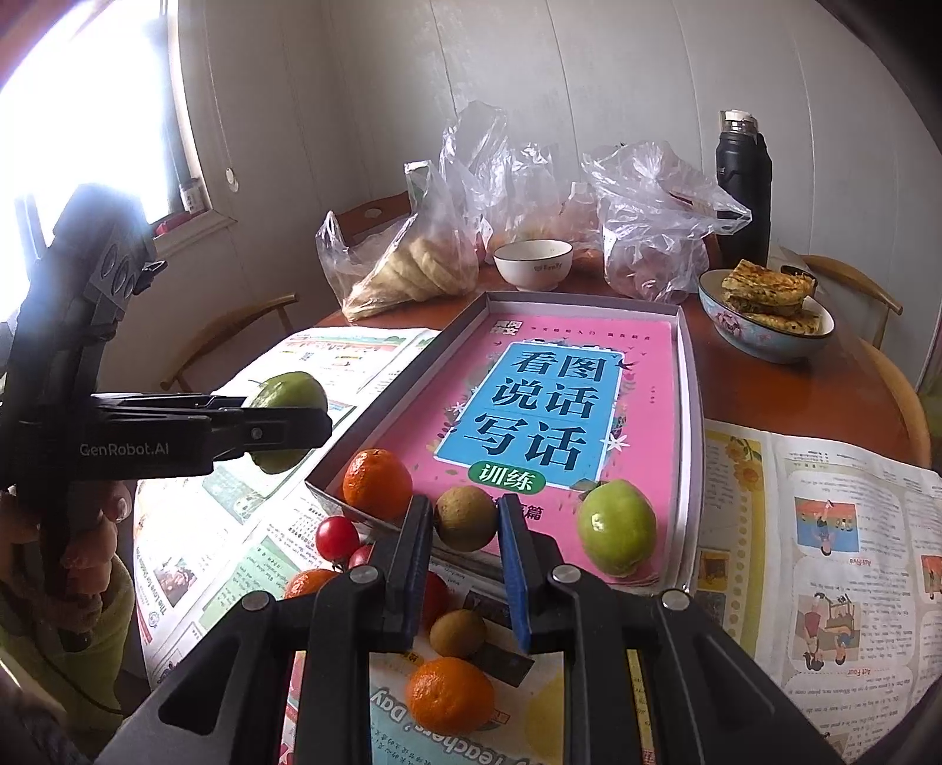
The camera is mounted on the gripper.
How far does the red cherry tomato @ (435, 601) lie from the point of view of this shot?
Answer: 16.0 cm
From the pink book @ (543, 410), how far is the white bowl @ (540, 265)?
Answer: 25.3 cm
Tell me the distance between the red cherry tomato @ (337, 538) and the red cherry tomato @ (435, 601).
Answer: 7.5 cm
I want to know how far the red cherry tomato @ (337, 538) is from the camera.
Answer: 19.7 cm
